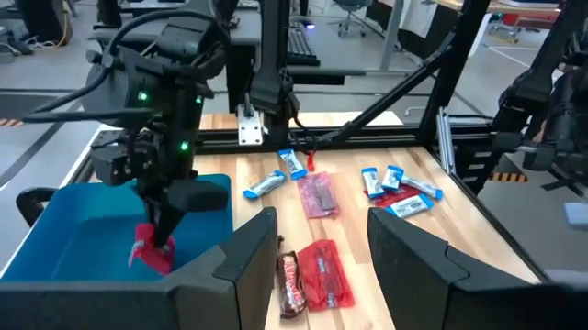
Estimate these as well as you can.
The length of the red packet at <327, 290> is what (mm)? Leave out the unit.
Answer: 102
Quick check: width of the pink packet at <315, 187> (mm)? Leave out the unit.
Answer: 62
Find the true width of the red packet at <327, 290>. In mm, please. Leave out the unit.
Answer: 63
